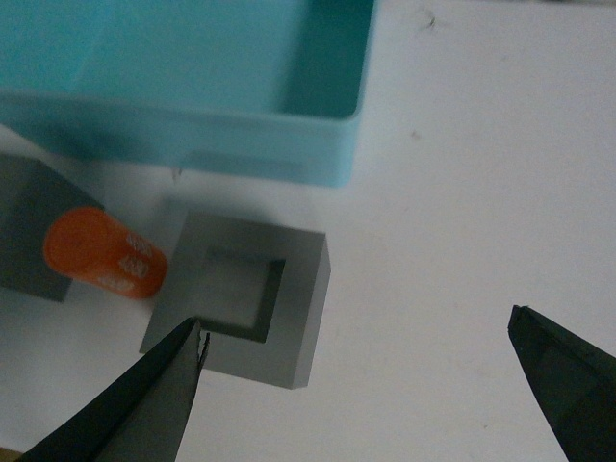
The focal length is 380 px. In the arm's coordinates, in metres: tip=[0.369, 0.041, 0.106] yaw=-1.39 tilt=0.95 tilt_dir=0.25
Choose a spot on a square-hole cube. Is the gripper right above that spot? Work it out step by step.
Square-hole cube: at (303, 307)
Spot straight below the gripper: (340, 376)
Gap right in the picture: about -0.020 m
Gap up in the picture: about 0.031 m
Picture right, in the arm's axes = (cos(yaw), sin(yaw)) = (cos(-1.39), sin(-1.39)) = (0.180, -0.984)
Picture up, in the arm's axes = (-sin(yaw), cos(yaw)) = (0.984, 0.180)
Move = gap right * picture right + gap up * picture up = -0.020 * (0.180, -0.984) + 0.031 * (0.984, 0.180) = (0.027, 0.025) m
Target = tip + move = (0.369, 0.041) + (0.027, 0.025) = (0.396, 0.066) m
Length of the move = sqrt(0.027^2 + 0.025^2) = 0.037 m
Lined up (within 0.02 m)? 0.037 >= 0.02, so no
